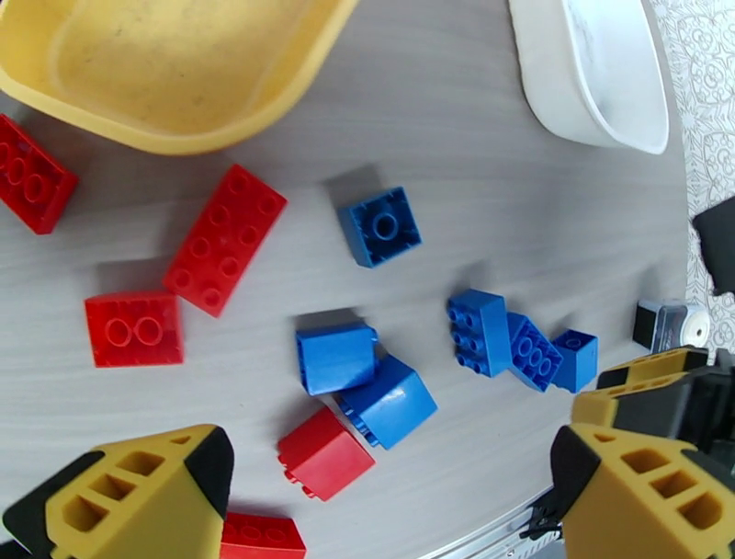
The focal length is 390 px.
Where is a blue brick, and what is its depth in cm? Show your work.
Position in the image: (378, 225)
Opposite edges: (348, 241), (413, 216)
Apparent size = √((413 − 348)² + (241 − 216)²) = 70 px
Physical size ≈ 3.6 cm
Depth = focal length × physical size / apparent size = 390 × 3.6 / 70 = 20.1 cm
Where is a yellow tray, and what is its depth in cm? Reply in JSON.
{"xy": [162, 76], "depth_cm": 14.9}
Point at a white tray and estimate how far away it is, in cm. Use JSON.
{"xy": [603, 84], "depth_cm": 29.8}
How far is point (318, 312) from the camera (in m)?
0.204
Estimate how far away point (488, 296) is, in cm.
22.5
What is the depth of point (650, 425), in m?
0.123
